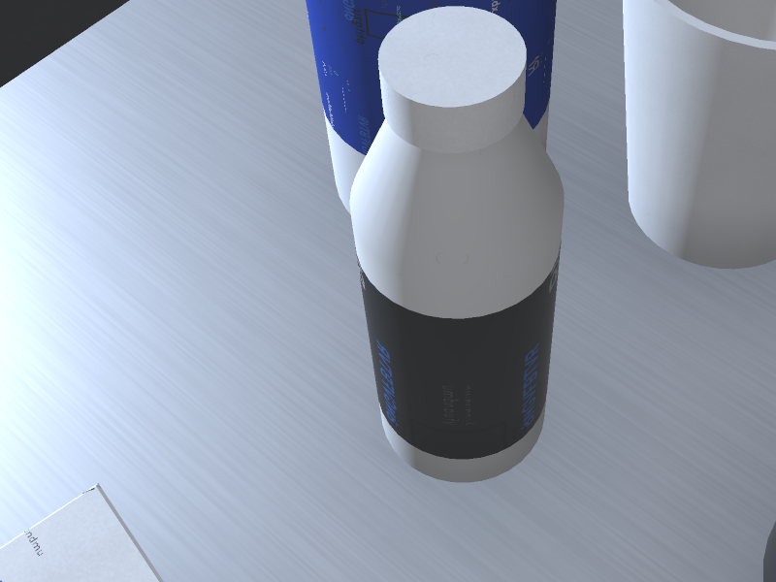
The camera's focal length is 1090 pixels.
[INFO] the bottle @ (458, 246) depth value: 9.3 inches
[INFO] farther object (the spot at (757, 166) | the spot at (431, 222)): the spot at (757, 166)
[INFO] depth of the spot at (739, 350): 13.4 inches
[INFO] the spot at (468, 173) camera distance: 8.9 inches
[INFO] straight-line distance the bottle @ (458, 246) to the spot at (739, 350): 5.7 inches
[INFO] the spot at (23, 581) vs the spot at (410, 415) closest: the spot at (23, 581)
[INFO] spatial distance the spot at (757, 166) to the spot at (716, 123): 0.8 inches
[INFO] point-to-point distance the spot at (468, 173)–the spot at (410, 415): 3.6 inches
